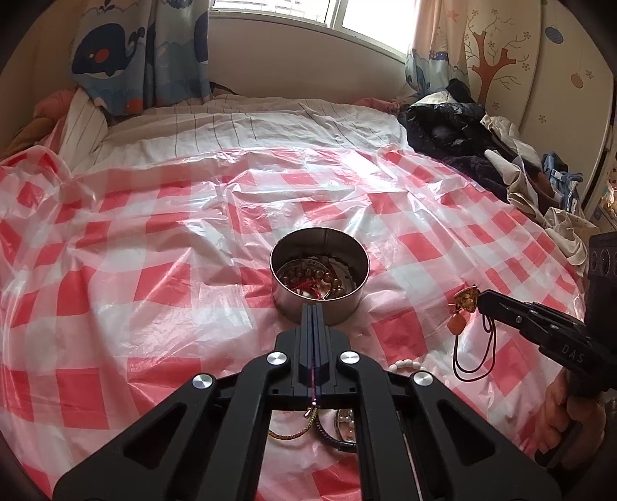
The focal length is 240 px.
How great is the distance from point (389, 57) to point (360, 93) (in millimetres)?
320

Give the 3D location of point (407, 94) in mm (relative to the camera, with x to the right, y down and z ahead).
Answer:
(592, -925, 1089)

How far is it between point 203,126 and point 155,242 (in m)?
0.48

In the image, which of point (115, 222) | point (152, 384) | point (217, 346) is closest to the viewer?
point (152, 384)

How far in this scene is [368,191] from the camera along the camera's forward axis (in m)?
0.41

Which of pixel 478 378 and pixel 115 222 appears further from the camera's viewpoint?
pixel 115 222

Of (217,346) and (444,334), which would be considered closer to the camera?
(217,346)

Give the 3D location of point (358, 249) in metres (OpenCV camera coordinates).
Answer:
(0.055, -0.002, 0.252)

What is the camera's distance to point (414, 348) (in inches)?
8.39

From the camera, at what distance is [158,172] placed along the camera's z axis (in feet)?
1.12

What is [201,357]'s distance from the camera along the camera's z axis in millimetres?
157

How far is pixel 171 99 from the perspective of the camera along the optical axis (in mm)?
594

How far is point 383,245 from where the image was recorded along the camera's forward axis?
31.2 cm

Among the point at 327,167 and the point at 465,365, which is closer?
the point at 465,365

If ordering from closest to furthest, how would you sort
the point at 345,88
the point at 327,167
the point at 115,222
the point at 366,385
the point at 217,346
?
1. the point at 366,385
2. the point at 217,346
3. the point at 115,222
4. the point at 327,167
5. the point at 345,88

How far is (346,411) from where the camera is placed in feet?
0.53

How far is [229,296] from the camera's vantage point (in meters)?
0.22

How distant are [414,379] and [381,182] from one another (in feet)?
1.48

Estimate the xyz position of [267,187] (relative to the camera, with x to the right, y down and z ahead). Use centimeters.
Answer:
(-6.4, -10.3, 37.5)

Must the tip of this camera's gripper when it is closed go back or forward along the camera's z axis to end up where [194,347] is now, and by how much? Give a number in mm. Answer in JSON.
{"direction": "forward", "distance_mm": 30}

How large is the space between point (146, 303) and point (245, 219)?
0.579 ft

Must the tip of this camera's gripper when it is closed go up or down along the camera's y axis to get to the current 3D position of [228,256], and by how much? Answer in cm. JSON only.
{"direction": "up", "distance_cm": 2.9}

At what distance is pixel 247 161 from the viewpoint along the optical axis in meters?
0.43

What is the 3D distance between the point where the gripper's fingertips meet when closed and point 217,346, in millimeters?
93

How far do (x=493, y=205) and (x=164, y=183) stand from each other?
0.71 metres

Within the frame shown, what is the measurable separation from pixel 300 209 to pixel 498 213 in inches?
18.59

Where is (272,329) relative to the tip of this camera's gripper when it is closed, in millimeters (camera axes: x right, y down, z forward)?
(-32, 40, 85)
